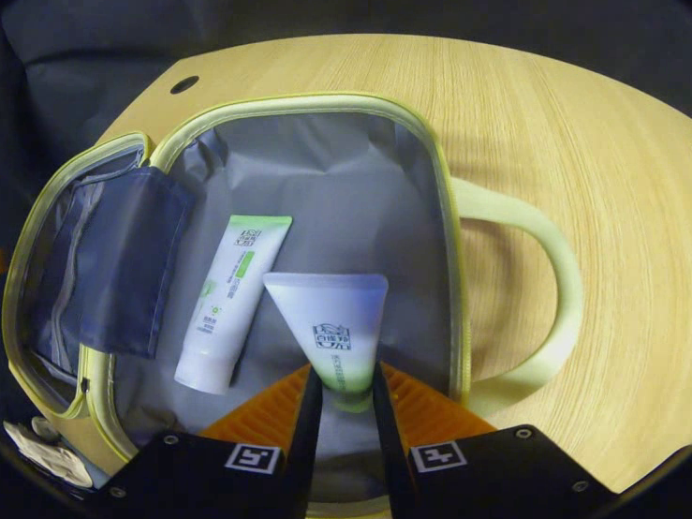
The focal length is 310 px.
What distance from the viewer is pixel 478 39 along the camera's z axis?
27.9cm

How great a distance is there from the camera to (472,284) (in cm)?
19.3

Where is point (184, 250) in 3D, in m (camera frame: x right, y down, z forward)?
(-0.122, -0.006, 0.203)

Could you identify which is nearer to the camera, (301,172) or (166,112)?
(301,172)

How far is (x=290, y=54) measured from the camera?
32.5cm

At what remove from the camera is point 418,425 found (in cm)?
8.8

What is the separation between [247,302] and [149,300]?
74mm

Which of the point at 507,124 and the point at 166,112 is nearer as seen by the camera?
the point at 507,124

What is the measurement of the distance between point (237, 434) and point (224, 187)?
21.6cm

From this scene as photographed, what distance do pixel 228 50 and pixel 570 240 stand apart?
0.573m

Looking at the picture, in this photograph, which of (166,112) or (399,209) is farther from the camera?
(166,112)

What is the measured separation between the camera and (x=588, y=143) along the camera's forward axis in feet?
0.697

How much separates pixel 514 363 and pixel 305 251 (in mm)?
170

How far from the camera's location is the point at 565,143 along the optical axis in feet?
0.711

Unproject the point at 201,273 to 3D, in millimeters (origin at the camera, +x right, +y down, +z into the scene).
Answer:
(-106, 13, 203)

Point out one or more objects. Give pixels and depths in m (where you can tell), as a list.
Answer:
- tube (333, 330)
- table (628, 222)
- open suitcase (319, 166): 0.225 m
- handle (568, 288)

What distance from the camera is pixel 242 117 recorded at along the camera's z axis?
193 mm

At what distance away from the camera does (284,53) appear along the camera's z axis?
32.8cm
